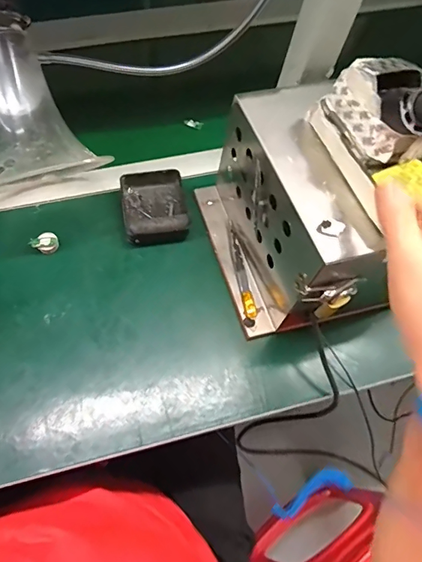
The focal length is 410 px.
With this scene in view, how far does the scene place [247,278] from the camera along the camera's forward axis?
0.475 meters

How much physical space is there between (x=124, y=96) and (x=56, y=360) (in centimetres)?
87.6

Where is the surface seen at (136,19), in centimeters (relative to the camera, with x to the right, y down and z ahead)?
(-13.5, -48.3, 68.5)

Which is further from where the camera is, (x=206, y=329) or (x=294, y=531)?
(x=294, y=531)

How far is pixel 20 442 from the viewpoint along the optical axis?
1.292 feet

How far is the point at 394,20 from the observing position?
4.390ft

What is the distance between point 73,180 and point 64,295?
0.160 m

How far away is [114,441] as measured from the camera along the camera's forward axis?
41.0 cm

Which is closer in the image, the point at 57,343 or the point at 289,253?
the point at 57,343

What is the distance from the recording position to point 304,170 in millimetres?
371

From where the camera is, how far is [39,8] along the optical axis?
0.819 m

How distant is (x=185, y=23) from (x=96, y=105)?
442 mm

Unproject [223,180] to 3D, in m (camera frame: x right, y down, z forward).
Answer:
(0.014, -0.131, 0.527)

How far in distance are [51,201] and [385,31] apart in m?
1.390

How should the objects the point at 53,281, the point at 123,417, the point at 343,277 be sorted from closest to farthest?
the point at 343,277
the point at 123,417
the point at 53,281

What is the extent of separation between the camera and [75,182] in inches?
20.33

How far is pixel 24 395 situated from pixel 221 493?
1.055 ft

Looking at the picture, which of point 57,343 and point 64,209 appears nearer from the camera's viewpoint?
point 57,343

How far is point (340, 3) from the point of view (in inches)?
14.99

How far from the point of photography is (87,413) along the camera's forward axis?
414mm

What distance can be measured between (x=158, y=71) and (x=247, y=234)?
237 millimetres

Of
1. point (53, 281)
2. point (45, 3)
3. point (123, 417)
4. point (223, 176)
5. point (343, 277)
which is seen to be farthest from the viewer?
point (45, 3)

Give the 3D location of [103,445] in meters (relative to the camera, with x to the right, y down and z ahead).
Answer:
(-0.103, 0.149, 0.408)
